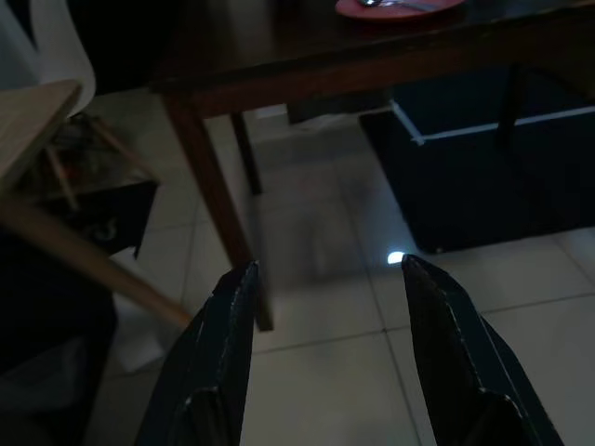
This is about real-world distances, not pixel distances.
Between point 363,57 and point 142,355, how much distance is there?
0.86 meters

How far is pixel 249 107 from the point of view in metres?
0.55

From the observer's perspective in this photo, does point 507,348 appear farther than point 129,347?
No

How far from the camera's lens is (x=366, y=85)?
0.55 m

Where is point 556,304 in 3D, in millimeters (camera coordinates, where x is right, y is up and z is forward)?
(620, -210, 913)

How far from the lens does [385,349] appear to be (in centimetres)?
89.7

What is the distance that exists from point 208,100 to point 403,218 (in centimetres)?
82.0

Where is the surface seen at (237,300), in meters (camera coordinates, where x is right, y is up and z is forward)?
(-0.015, -0.019, 0.087)

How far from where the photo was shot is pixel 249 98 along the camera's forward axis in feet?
1.79

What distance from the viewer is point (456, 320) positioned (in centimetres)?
7.8

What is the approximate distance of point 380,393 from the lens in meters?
0.83

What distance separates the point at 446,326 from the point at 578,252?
118.0 cm

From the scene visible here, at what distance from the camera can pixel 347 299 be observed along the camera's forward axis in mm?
1013

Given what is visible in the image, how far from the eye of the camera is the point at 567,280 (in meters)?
0.96

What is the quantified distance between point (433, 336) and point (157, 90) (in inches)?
21.12

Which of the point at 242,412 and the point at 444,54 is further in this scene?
the point at 444,54

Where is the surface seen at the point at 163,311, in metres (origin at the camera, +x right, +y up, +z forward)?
(-0.279, -0.186, 0.750)

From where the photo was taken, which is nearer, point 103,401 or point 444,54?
point 444,54

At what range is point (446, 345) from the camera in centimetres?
7.9

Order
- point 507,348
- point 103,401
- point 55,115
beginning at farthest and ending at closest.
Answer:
1. point 103,401
2. point 55,115
3. point 507,348

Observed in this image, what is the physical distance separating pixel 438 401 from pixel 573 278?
1.10 m

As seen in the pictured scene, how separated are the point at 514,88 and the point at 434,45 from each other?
903mm

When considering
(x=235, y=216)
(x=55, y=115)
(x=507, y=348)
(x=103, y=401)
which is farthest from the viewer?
(x=103, y=401)
